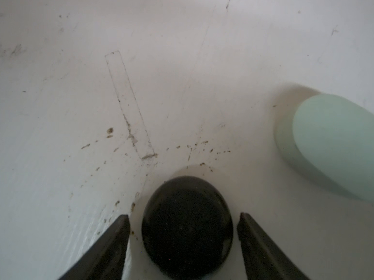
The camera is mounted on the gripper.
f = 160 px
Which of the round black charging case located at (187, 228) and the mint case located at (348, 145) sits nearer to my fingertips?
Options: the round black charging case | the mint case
the round black charging case
